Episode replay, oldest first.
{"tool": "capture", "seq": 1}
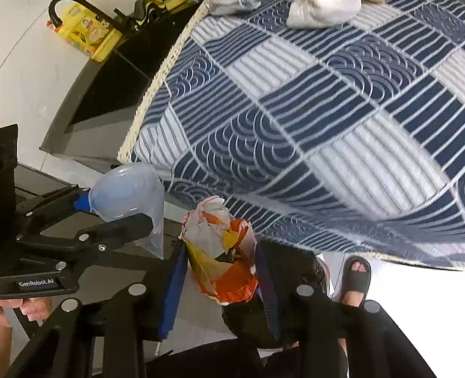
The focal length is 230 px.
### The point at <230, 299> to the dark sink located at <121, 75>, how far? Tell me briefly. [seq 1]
Looks like 29.8 in.

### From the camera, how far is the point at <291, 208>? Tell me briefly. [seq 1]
About 8.9 in from the camera.

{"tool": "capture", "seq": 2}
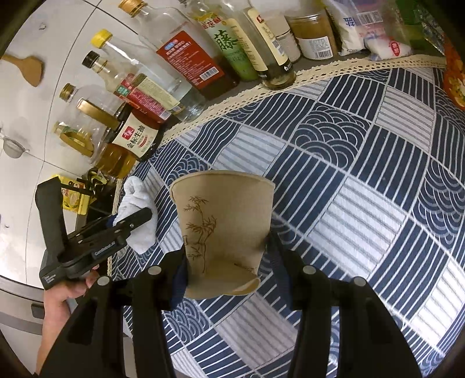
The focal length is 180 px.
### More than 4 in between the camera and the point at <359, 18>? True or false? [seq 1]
true

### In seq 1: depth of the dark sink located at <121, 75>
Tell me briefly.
24.5 in, roughly.

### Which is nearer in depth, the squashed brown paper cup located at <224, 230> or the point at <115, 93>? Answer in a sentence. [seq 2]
The squashed brown paper cup located at <224, 230> is closer.

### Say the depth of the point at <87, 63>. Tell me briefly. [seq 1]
Maybe 22.7 in.

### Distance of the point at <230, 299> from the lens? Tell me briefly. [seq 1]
Looks like 4.8 in.

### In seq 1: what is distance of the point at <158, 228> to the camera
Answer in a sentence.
It's 6.6 in away.

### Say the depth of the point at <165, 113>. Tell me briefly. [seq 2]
Estimated at 12.3 in.

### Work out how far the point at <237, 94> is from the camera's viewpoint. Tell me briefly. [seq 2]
10.5 in or so.

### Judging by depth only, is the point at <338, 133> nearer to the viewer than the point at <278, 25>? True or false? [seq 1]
true

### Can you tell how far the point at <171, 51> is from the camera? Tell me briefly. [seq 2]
Somewhere near 7.7 in.

